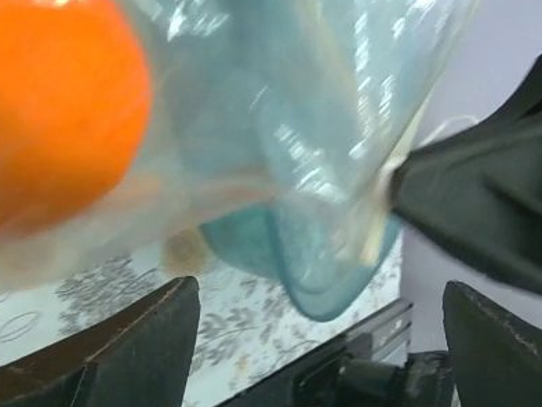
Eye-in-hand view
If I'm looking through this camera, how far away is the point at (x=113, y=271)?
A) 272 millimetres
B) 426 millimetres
A)
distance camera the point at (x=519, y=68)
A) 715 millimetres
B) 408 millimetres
A)
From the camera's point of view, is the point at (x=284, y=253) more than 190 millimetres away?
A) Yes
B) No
A)
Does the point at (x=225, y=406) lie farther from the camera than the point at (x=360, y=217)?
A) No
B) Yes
B)
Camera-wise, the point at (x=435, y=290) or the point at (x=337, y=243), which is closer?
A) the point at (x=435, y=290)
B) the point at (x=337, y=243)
B)
